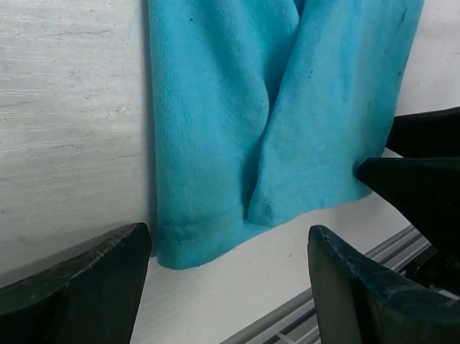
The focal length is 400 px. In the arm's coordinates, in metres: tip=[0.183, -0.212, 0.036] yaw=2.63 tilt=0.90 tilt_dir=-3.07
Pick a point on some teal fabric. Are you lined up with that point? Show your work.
Teal fabric: pixel (282, 39)
Spot straight below the gripper: (201, 219)
Gap right in the image ≈ 0.045 m
Gap up in the image ≈ 0.065 m
Image right, in the arm's axes = (cos(yaw), sin(yaw)) = (cos(2.63), sin(2.63)) = (-0.872, 0.490)
Image up, in the arm's axes = (-sin(yaw), cos(yaw)) = (-0.490, -0.872)
Move = gap right * image right + gap up * image up = 0.045 * (-0.872, 0.490) + 0.065 * (-0.490, -0.872) = (-0.071, -0.035) m
Target = tip + move = (0.183, -0.212) + (-0.071, -0.035) = (0.112, -0.247) m
Distance to move = sqrt((-0.071)^2 + (-0.035)^2) = 0.079 m
Lined up (within 0.02 m)? 0.079 >= 0.02, so no
